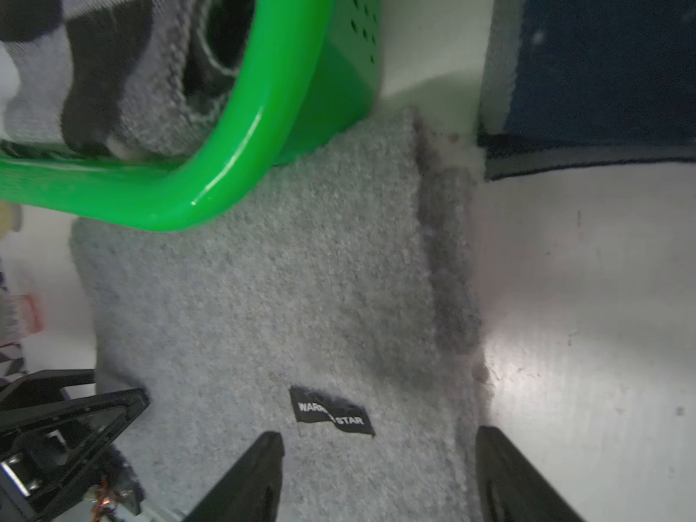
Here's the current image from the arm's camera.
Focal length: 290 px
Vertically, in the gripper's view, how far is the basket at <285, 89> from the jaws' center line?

Should be 3.6 inches up.

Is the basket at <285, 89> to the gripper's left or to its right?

The basket at <285, 89>? left.

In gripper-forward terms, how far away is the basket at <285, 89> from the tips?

That'd be 0.4 inches.

